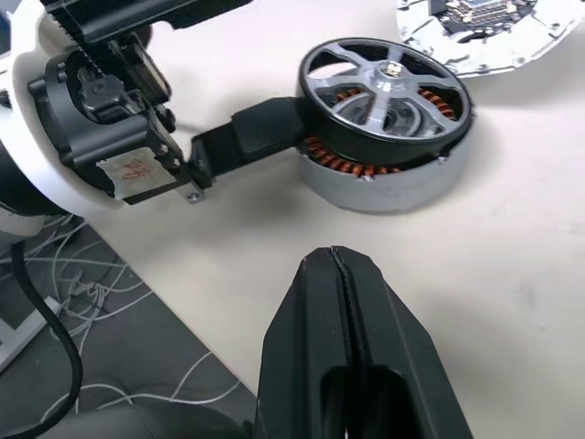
So how far away from us is point (109, 91) in this picture? Roughly is fine.
Answer: Measured from the camera, point (109, 91) is 117 mm away.
Find the distance between point (41, 34) and the housing seen at (384, 178). Roughly is fine.
Answer: The actual distance between point (41, 34) and the housing seen at (384, 178) is close to 149 mm.
What is the distance between the camera and point (249, 160)? Roughly is fine.
Answer: Along the camera's viewing axis, point (249, 160) is 169 mm out.
What is the depth value of the housing seen at (384, 178)? Roughly is fine.
Answer: From the lens, the housing seen at (384, 178) is about 156 mm away.
Hey, which is nearer the camera, point (472, 59) or point (430, 141)?
Answer: Of the two, point (472, 59) and point (430, 141), the one nearest the camera is point (430, 141).
Please tell me the depth of point (110, 123) as seen from the camera. Roughly is fine.
Answer: The camera sees point (110, 123) at a depth of 117 mm.
